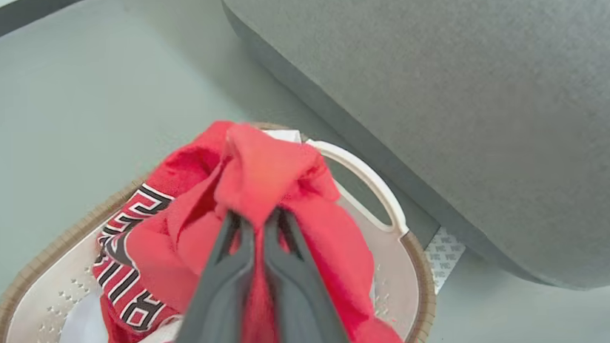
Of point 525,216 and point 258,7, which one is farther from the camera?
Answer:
point 258,7
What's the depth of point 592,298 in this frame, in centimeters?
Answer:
52.8
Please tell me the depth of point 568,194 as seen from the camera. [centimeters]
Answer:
31.6
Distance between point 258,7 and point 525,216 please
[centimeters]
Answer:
34.4
